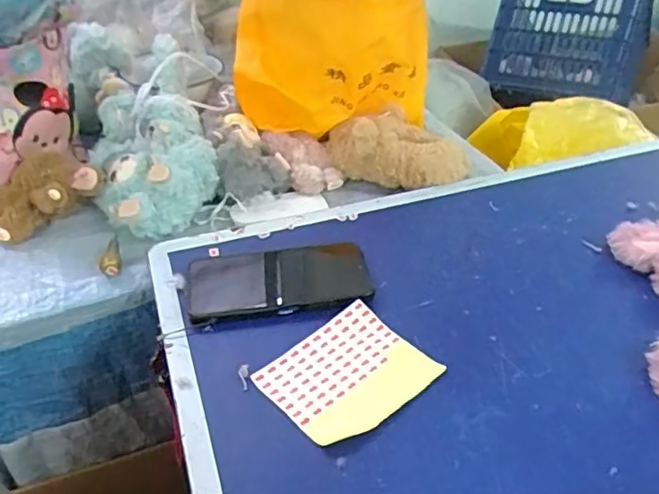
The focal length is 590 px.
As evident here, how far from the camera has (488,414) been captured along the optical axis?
444 millimetres

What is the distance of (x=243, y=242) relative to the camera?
0.601 metres

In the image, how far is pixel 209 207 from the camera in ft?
2.253

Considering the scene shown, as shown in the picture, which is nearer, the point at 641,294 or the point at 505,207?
the point at 641,294

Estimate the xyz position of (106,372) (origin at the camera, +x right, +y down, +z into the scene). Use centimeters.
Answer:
(-23.3, 13.2, 62.1)

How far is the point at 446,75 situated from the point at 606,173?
81.4 centimetres

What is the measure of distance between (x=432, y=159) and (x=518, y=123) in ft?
1.811

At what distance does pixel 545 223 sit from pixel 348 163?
23.7 cm

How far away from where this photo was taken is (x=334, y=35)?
630mm

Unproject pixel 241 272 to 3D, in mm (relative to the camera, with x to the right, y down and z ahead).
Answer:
(-84, 24, 570)

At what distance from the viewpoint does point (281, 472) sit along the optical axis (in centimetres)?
40.7

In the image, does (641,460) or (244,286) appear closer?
(641,460)

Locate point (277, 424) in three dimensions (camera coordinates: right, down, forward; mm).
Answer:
(-39, 131, 438)

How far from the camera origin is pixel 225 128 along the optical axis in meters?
0.714

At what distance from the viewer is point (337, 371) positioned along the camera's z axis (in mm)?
475

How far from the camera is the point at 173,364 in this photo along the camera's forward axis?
0.476 metres

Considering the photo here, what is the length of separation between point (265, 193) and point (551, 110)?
59.3 cm

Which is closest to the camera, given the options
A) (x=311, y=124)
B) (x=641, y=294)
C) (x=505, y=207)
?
(x=641, y=294)

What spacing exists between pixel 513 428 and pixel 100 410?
0.436 meters

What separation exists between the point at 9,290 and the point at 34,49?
24.0 centimetres

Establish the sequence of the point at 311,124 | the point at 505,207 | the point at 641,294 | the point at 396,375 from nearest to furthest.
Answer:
the point at 396,375
the point at 641,294
the point at 505,207
the point at 311,124

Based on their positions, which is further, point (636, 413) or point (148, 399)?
point (148, 399)

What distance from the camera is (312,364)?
48.1 cm
